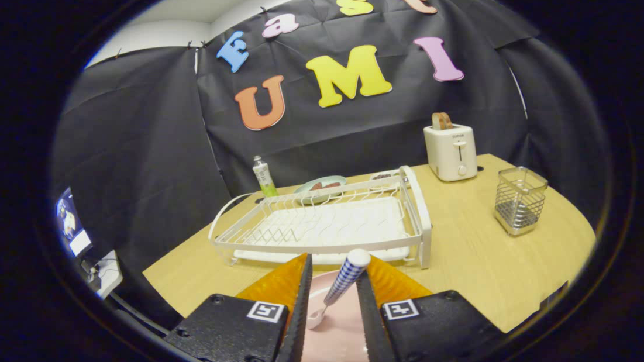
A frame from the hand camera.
[request] What distance is point 331,273 from the camera at, in m? Answer in JSON.
[reply] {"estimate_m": 0.224}
[request] Range to point 284,128, in m? Answer in JSON.
[reply] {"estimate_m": 0.891}
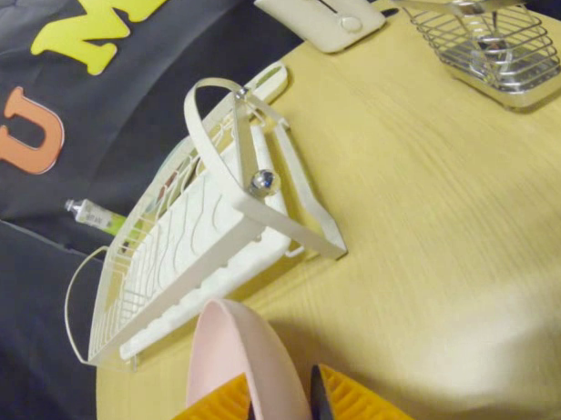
[request] What distance is point 54,334 from the camera at, in m? Answer in JSON.
[reply] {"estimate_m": 0.708}
[request] Range to point 348,225, in m? Answer in JSON.
[reply] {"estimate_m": 0.213}
